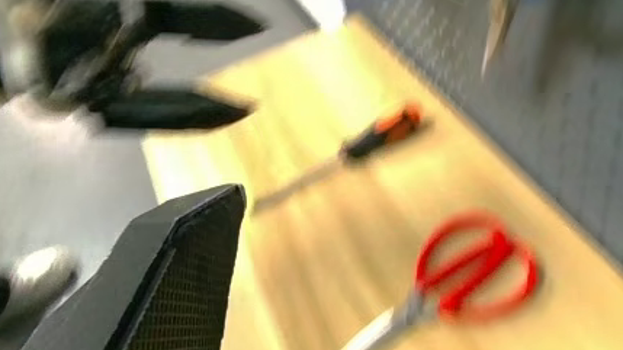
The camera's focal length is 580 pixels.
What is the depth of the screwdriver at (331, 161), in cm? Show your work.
Real span ~ 17.0 cm
Endpoints: (256, 201), (420, 114)
Span in pixels = sqrt((420 - 256)**2 + (201 - 114)**2) = 186 px
Depth = focal length * real span / span in pixels = 580 * 17.0 / 186 = 53.0 cm
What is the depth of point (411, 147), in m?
0.521
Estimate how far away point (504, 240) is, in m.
0.423
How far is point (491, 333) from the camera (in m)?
0.384
